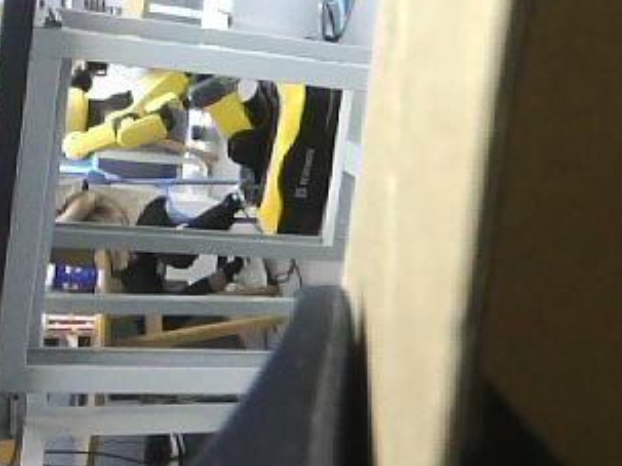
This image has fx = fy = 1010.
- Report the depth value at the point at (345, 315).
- Around 0.110 metres.
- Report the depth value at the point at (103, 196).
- Around 4.452 metres.
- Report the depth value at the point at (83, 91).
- Around 3.557 metres.
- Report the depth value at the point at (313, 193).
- Around 3.477 metres.
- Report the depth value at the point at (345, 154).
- Around 3.127 metres.
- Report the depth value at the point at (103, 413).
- Around 2.044 metres.
